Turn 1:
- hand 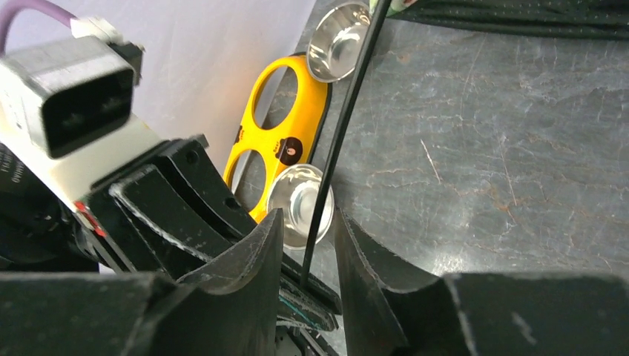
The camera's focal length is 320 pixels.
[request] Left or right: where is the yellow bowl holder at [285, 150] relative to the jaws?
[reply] Looks like left.
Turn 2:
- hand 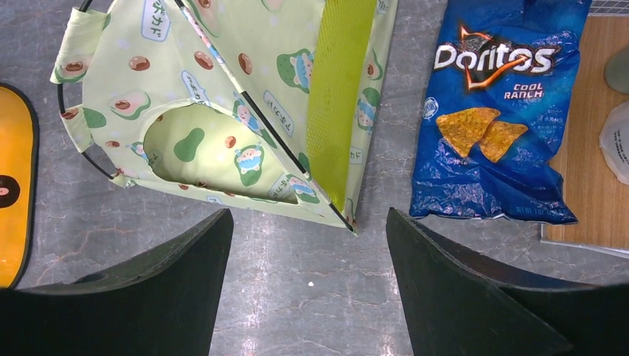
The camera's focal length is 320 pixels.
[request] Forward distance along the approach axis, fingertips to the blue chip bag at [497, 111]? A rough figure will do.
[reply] 8 inches forward.
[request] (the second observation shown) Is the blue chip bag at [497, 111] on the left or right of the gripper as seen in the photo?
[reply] It's right for the blue chip bag at [497, 111].
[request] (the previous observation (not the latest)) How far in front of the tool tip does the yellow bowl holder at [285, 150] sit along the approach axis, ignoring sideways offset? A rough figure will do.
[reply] Looks like 12 inches.
